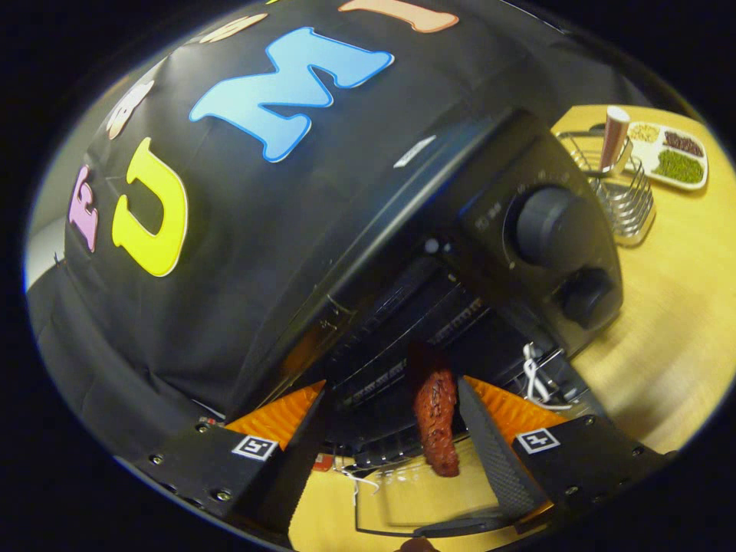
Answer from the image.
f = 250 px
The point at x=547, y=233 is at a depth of 2.7 inches.
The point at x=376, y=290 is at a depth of 3.7 inches.
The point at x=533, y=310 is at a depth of 4.1 inches.
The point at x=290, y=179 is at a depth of 15.2 inches.
